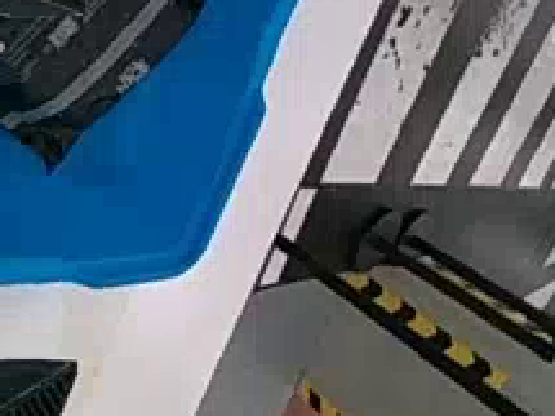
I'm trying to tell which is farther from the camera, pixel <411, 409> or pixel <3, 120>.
pixel <411, 409>

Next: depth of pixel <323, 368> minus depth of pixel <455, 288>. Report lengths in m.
0.38 metres

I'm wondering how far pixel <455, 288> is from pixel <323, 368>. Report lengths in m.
0.78 metres

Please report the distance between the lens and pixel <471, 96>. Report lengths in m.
2.58 metres

